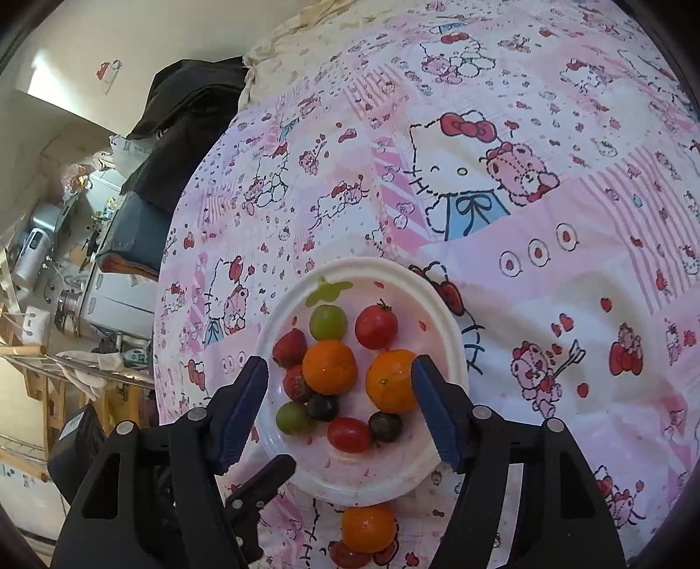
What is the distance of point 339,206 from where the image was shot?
10.50 inches

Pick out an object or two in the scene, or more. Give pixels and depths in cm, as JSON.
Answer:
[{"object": "white plate", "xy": [453, 346], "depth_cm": 15.3}]

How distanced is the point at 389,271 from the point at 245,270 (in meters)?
0.205

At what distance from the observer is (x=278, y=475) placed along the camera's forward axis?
13.7cm

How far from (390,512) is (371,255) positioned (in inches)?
7.91

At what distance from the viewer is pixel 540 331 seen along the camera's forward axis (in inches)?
4.87

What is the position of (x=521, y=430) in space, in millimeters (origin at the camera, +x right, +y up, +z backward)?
(60, -46, -65)

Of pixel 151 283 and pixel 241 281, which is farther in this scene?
pixel 151 283

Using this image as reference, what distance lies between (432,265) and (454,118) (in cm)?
15.2

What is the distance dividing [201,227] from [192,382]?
263 mm

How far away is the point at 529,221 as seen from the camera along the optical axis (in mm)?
140

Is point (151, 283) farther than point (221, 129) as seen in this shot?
Yes

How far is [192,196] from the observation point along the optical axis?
0.453 metres

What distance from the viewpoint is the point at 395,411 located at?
0.547 feet

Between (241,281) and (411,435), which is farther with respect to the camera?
(241,281)

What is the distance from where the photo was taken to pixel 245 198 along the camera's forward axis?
397mm

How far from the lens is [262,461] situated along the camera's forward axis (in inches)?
8.96

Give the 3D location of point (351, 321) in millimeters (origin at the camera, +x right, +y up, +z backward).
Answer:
(10, -25, -231)
